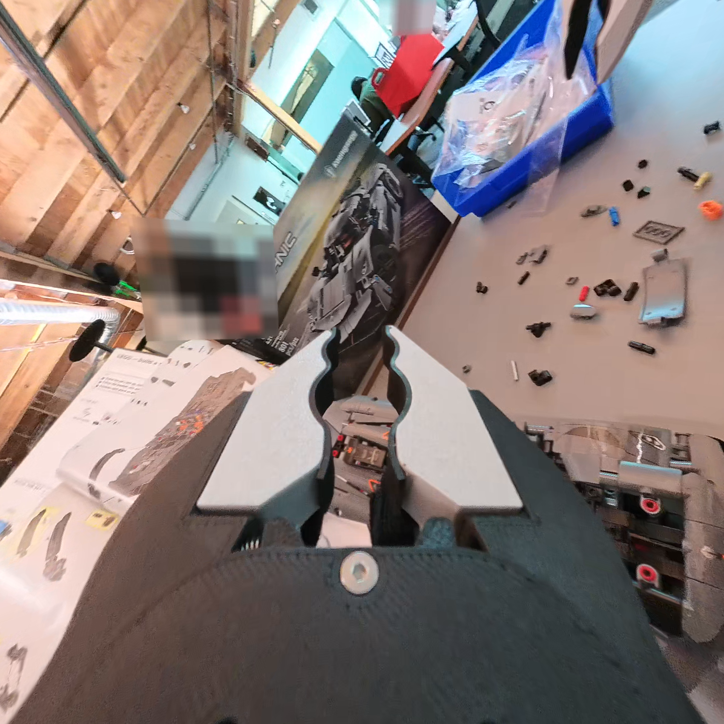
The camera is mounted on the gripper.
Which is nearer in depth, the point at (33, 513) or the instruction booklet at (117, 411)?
point at (33, 513)

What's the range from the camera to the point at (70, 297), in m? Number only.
4.358

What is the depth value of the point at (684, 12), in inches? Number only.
14.1

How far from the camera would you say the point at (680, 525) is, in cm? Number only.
15.1

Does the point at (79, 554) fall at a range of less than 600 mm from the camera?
yep

